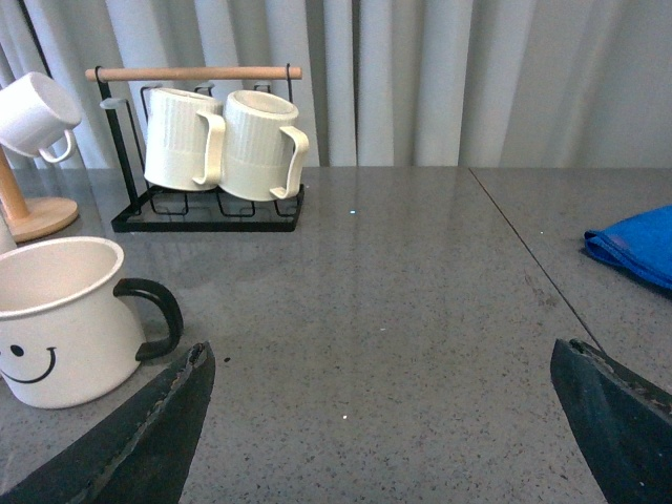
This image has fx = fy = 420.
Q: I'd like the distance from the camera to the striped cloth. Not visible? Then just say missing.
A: missing
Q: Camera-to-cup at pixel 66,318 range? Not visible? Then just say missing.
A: 0.247 metres.
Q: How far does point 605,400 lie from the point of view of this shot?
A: 0.082 metres.
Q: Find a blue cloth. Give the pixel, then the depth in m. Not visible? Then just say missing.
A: 635,247, 0.412 metres
